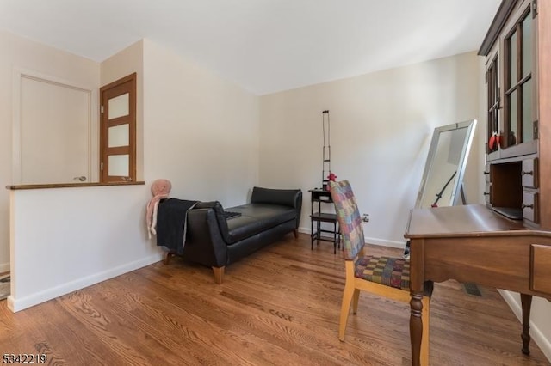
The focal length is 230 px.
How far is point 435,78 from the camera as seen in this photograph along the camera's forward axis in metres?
2.92

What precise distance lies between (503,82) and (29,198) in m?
3.30

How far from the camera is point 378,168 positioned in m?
3.29

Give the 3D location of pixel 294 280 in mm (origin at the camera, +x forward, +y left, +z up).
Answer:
(2275, -191, -961)

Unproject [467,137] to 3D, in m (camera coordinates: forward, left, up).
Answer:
(2.36, -1.96, 0.46)

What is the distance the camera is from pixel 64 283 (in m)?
2.00

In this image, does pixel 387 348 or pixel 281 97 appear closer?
pixel 387 348

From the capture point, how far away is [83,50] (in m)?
2.76

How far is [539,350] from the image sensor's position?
53.6 inches

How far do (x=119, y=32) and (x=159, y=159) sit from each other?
136 centimetres

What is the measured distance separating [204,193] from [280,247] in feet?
4.36

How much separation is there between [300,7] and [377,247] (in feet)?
9.74

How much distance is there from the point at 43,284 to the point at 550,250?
3.10 m

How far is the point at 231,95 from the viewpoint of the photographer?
12.3ft

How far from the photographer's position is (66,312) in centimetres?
174

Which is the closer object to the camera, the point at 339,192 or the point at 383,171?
the point at 339,192

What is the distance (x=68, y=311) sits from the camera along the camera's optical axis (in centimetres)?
175

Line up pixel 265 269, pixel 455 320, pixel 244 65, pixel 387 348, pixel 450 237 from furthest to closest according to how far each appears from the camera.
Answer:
pixel 244 65 > pixel 265 269 > pixel 455 320 > pixel 387 348 > pixel 450 237

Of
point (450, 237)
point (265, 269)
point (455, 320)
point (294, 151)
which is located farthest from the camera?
point (294, 151)

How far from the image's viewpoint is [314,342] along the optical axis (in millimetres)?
1442

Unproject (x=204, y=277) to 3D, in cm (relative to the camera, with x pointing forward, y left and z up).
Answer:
(232, 71, -95)

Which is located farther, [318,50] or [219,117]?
[219,117]

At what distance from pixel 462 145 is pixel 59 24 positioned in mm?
4262
